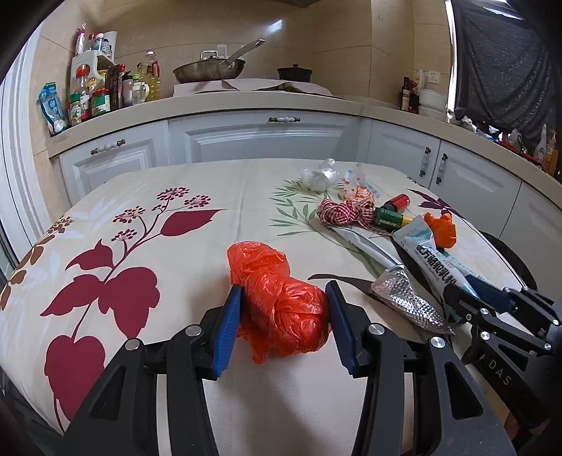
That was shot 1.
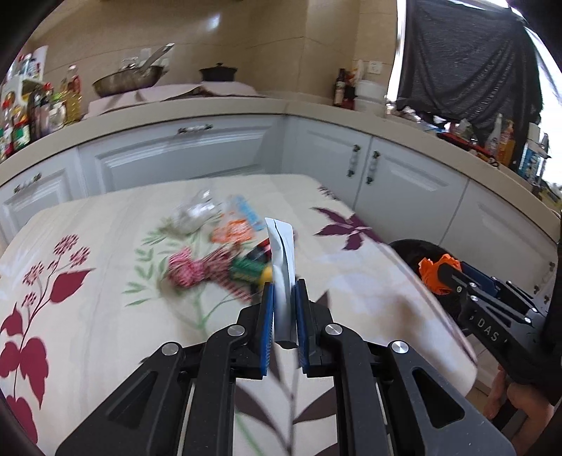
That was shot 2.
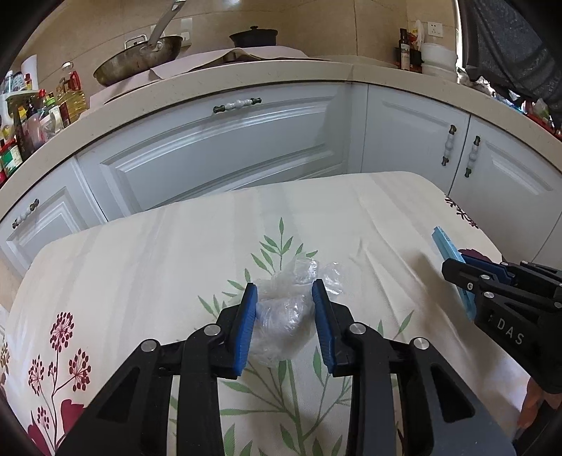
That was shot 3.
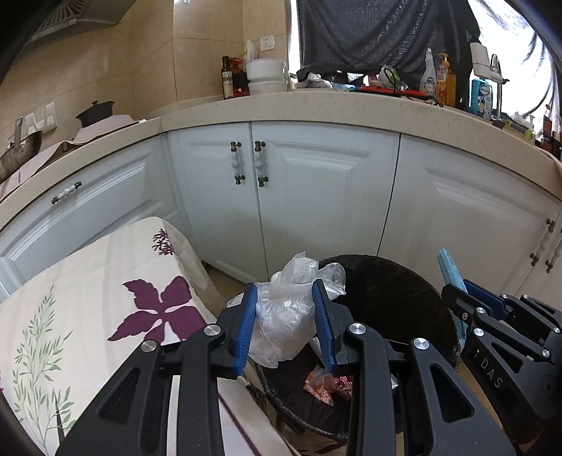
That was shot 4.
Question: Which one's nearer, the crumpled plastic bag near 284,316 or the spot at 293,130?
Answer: The crumpled plastic bag near 284,316

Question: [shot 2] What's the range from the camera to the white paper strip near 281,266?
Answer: About 5.1 in

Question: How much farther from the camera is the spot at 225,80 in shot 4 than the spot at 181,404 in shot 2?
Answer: 26.9 in

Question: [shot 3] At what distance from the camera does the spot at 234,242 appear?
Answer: About 7.9 in

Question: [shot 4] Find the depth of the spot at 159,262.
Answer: About 9.4 in

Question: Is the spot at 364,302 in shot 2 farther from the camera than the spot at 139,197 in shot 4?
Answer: No

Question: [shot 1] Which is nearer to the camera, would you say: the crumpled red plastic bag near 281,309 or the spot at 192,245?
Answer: The crumpled red plastic bag near 281,309

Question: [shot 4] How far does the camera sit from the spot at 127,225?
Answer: About 24.1 in

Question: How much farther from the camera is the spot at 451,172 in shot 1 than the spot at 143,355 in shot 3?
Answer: 20.2 in

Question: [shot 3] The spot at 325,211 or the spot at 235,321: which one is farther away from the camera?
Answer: The spot at 325,211

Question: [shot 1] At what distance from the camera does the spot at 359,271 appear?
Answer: About 7.3 in

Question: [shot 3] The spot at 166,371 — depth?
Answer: About 2.3 in

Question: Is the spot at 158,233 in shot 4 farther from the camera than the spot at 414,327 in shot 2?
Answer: Yes

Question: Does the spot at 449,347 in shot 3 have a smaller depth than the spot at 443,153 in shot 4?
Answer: Yes

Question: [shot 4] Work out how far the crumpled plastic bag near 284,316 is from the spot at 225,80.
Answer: About 38.9 in

